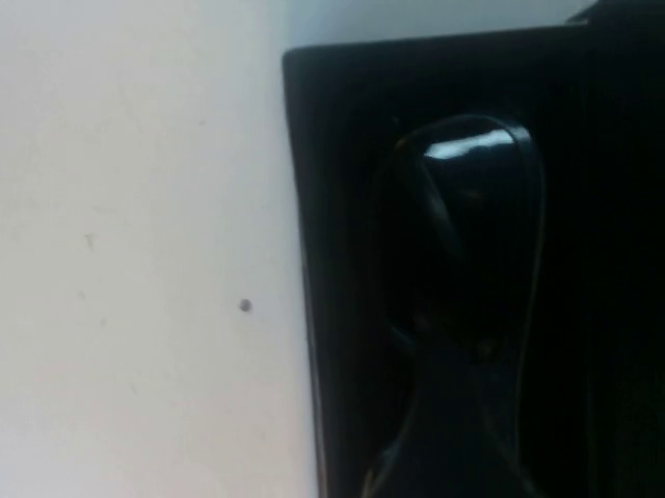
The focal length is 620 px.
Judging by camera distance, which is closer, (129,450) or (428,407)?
(428,407)

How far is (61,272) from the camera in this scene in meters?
0.172

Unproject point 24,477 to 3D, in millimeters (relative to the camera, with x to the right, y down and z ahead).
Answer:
(-85, 63, 179)

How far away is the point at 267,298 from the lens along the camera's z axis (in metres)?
0.173

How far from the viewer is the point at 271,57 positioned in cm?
16.5

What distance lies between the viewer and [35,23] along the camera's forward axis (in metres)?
0.164

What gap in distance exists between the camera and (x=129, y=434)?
0.582ft

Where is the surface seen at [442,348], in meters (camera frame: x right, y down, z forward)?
(0.020, 0.016, 0.107)

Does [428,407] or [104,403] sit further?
[104,403]

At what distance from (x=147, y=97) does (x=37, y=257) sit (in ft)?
0.174

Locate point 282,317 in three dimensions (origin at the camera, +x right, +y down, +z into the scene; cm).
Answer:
(-1.2, 1.7, 17.3)

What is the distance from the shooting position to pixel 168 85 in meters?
0.166

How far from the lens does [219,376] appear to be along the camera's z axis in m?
0.175

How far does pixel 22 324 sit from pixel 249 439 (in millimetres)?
70

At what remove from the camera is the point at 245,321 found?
0.173 meters

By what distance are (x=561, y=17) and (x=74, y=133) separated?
0.131 meters

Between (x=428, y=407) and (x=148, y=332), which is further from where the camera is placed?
(x=148, y=332)

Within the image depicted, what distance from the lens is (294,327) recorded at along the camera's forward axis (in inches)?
6.82

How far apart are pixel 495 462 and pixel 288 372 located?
10.6 centimetres

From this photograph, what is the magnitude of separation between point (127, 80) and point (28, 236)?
0.050m
